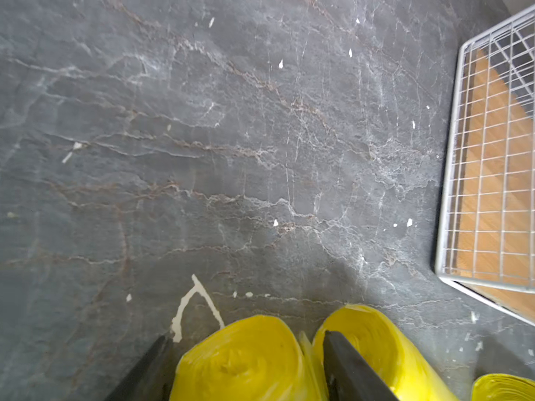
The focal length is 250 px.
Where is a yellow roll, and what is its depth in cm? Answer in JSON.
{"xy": [247, 391], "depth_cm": 7.5}
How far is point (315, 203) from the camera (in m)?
0.136
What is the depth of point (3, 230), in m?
0.078
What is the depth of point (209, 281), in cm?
10.7
